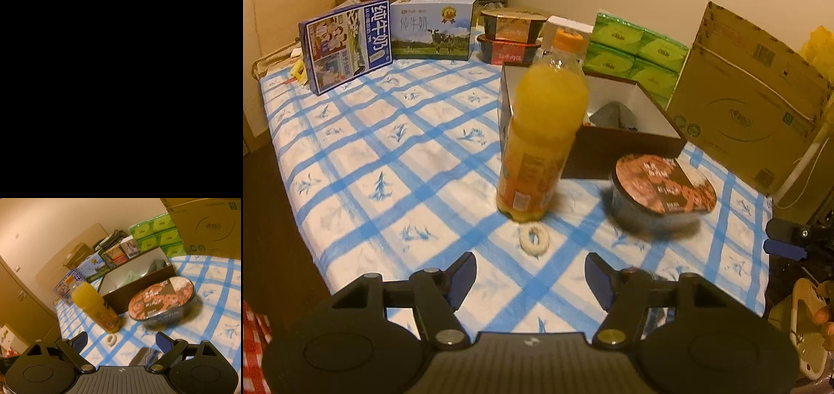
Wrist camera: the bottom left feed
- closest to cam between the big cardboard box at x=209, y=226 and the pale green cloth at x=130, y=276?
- Closer: the big cardboard box
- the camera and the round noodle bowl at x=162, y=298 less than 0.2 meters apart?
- No.
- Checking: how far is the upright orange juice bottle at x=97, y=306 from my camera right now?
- 40.1 centimeters from the camera.
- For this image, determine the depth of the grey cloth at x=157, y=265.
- It's 53.7 centimeters away.
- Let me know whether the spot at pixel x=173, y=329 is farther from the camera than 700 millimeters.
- No.
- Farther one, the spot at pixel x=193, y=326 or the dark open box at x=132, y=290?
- That's the dark open box at x=132, y=290.
